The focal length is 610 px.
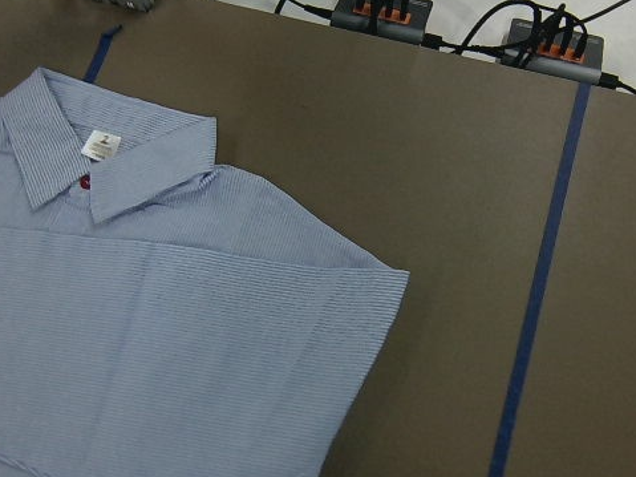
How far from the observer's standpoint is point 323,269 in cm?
46.3

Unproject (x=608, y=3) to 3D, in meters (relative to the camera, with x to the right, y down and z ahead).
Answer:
(0.303, -0.245, 0.620)

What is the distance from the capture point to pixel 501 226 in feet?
1.520

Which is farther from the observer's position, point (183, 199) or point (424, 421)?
point (183, 199)

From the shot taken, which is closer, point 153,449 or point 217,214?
point 153,449

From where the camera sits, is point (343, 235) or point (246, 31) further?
point (246, 31)

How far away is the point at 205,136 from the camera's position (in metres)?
0.490

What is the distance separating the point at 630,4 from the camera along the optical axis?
24.24 inches

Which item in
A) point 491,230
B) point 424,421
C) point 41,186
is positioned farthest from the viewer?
point 41,186

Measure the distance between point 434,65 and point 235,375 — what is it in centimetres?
29.3

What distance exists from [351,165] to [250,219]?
0.090 m

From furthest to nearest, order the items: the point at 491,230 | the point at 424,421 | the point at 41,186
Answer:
1. the point at 41,186
2. the point at 491,230
3. the point at 424,421

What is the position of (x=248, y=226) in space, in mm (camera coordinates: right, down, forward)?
(-53, -9, 479)

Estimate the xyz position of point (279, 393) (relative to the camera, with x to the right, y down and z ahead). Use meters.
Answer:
(-0.027, 0.110, 0.438)

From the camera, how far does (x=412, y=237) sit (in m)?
0.467

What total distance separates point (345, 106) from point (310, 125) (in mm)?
33

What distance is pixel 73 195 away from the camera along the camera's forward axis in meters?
0.496

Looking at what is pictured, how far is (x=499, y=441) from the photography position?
0.423 meters

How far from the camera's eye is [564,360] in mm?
433

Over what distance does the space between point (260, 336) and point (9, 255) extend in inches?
8.16

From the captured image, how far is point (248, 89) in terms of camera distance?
1.679 feet

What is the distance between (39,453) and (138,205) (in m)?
0.189

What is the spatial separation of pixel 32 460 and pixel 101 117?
26.5 centimetres
